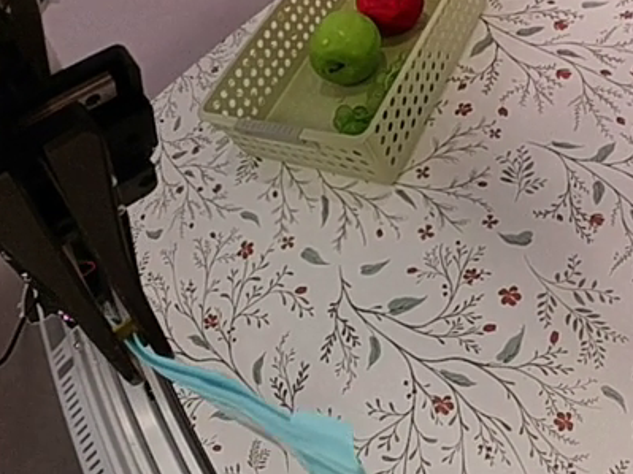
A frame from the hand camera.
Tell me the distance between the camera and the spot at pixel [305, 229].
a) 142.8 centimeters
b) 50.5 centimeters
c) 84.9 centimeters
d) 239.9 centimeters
b
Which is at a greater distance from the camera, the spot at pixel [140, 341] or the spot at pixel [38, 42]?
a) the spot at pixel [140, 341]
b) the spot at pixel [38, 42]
a
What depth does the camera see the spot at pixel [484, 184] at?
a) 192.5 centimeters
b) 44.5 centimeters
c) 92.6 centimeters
b
